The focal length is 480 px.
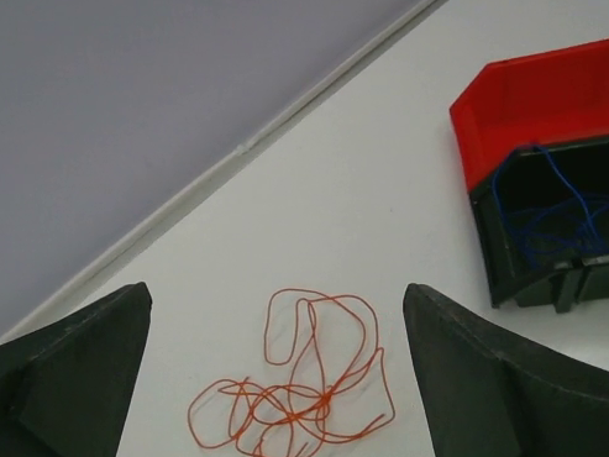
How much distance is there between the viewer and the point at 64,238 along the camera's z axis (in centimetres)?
55.0

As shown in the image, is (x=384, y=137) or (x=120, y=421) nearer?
(x=120, y=421)

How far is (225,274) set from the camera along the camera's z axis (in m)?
0.519

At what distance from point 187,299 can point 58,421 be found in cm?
42.8

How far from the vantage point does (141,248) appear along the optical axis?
22.92 inches

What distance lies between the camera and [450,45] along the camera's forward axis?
25.26 inches

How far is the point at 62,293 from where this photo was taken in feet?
1.876

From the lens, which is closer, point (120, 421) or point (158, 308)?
point (120, 421)

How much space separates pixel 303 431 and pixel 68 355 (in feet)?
1.114

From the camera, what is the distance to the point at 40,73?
0.443 meters

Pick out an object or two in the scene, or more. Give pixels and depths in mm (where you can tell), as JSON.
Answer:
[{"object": "red bin", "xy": [563, 99], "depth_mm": 508}, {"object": "black bin", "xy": [526, 272]}, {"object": "red cable", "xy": [298, 395]}]

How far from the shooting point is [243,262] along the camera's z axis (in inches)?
20.53

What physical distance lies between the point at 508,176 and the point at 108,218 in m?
0.441

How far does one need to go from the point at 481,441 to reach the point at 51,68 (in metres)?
0.486

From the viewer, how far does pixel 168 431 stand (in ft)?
1.412

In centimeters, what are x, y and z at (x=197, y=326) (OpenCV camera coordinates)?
(-11.0, 10.1, 49.0)

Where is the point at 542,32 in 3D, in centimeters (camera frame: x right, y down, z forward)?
(29.6, -24.3, 60.8)

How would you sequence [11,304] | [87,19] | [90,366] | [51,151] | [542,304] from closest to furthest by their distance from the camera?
1. [90,366]
2. [542,304]
3. [87,19]
4. [51,151]
5. [11,304]
